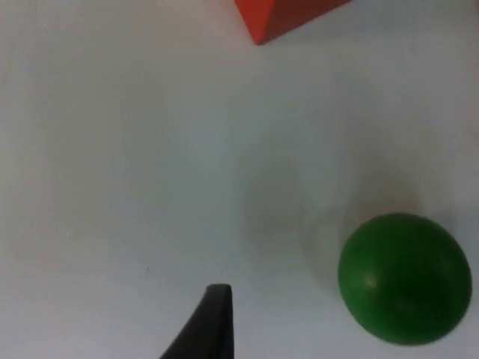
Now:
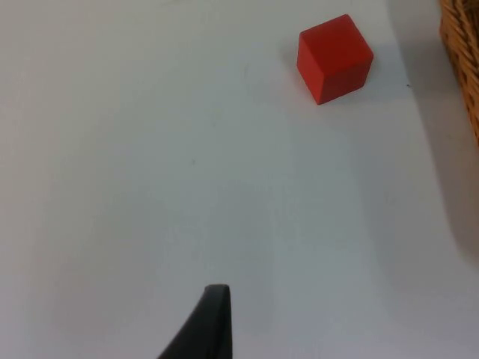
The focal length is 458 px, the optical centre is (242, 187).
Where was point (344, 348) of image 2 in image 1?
out of view
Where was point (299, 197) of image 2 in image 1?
[207, 277]
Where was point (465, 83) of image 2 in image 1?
out of view
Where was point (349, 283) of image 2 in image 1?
out of view
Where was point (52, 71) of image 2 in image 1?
out of view
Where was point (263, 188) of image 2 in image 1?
[126, 260]
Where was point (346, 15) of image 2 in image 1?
out of view
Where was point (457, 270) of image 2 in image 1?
out of view
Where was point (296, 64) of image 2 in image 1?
out of view
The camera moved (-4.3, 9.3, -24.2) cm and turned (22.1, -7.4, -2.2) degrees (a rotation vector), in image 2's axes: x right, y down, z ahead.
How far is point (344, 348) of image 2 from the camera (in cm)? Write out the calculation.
Same point in image 1: out of view, so can't triangulate
Depth by eye ≈ 35.0 cm
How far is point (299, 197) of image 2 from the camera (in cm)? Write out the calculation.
Same point in image 1: (207, 277)
Lens distortion: small
Corrected for the turn = (207, 277) rotated by (-22.1, 7.4, 2.2) degrees = (258, 486)
Parallax in y = 486 − 197 = 289 px
Pixels from centre = 486 − 187 = 299 px
Depth = (focal length × move down − pixels from centre × move ahead) / parallax = (458 × 9.3 − 299 × (-24.2)) / 289 = (4259.4 − (-7235.8)) / 289 = 11495.2 / 289 = 39.8 cm
